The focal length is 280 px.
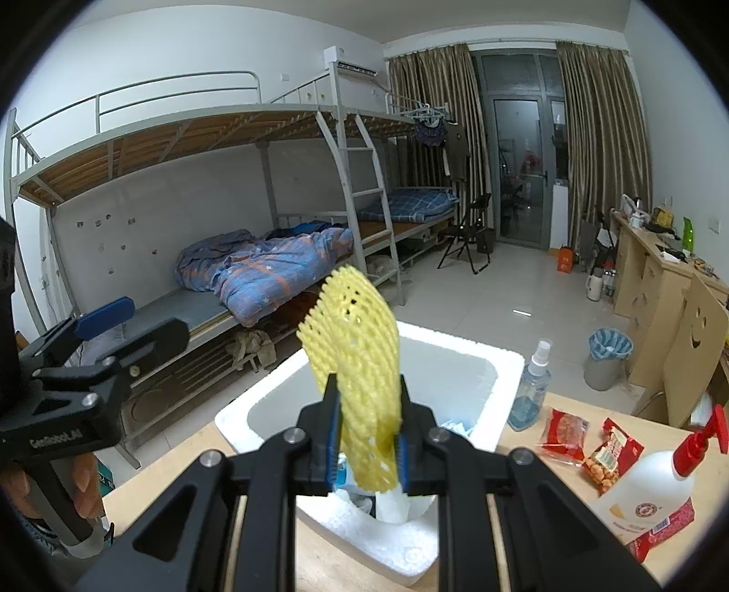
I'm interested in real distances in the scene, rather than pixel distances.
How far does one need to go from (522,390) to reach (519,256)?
313.3 centimetres

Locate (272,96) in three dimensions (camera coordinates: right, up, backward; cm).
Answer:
(-87.6, 203.0, -196.8)

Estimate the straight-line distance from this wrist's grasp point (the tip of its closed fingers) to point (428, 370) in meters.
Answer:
0.127

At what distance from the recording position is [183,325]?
119mm

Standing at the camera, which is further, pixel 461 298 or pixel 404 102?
pixel 404 102

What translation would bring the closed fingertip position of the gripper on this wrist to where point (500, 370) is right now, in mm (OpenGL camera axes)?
(100, -8, -60)

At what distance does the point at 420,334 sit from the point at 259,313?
1.173 metres

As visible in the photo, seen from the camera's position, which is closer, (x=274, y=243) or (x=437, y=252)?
(x=274, y=243)

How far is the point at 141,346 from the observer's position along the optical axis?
97 millimetres

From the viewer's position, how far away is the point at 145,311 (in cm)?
150.6

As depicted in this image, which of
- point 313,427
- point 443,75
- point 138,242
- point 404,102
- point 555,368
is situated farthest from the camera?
point 404,102

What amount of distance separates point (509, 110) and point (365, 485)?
3.848 metres

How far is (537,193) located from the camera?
2727mm

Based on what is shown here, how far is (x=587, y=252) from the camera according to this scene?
2.115 meters

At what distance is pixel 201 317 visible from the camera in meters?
1.291

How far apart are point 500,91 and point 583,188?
1563 mm

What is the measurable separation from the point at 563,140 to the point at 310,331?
369.2 centimetres

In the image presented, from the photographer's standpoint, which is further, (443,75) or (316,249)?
(443,75)

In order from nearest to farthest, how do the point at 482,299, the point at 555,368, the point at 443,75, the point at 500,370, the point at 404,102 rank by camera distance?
1. the point at 500,370
2. the point at 555,368
3. the point at 482,299
4. the point at 443,75
5. the point at 404,102

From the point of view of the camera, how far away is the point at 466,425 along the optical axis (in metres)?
0.236

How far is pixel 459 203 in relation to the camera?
10.639ft

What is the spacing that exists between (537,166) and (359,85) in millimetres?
2410

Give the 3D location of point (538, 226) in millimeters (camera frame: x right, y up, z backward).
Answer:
(2173, 1056, -2909)

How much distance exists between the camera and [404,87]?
2.889m

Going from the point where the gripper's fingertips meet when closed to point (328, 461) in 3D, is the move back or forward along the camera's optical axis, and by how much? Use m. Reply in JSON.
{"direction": "back", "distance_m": 0.057}

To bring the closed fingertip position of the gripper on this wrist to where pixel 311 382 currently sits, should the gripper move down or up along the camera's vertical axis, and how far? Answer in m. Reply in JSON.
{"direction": "down", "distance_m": 0.026}

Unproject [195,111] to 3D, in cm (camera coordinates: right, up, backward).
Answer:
(-77.0, 90.5, -85.0)
